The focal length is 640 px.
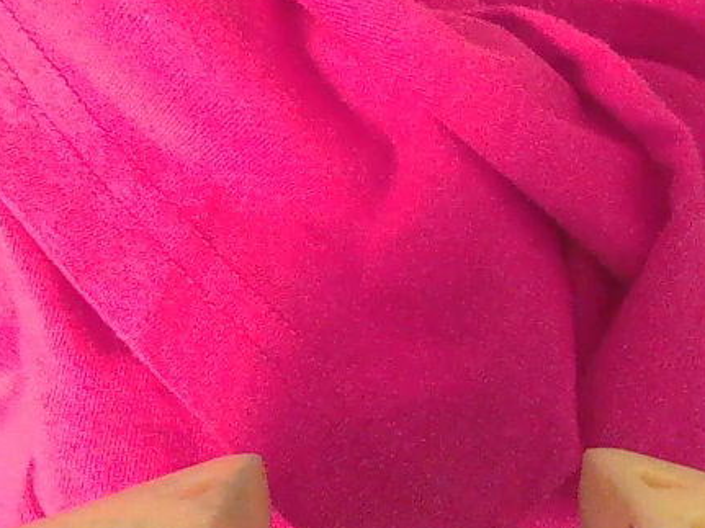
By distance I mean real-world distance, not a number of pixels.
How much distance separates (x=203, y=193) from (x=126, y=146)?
1.5cm

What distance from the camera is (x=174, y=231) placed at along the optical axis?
0.112 m

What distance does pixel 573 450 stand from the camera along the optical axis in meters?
0.106

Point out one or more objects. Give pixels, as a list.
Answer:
- t-shirt [380,174]

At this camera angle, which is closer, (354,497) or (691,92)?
(354,497)

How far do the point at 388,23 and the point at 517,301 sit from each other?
5.2 cm

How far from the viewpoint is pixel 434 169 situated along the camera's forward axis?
0.112m

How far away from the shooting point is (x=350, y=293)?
0.362ft

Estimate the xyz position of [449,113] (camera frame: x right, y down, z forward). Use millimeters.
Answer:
(17, -26, 108)

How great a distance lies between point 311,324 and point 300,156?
1.13 inches

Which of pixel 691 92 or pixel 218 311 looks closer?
pixel 218 311

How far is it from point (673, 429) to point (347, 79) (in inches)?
3.28

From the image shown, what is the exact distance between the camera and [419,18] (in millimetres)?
104

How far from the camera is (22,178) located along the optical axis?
0.114m

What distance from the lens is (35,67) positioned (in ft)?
0.370

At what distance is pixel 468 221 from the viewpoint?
11.0 centimetres

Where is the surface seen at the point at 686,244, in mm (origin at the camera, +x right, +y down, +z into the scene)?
(60, -3, 109)
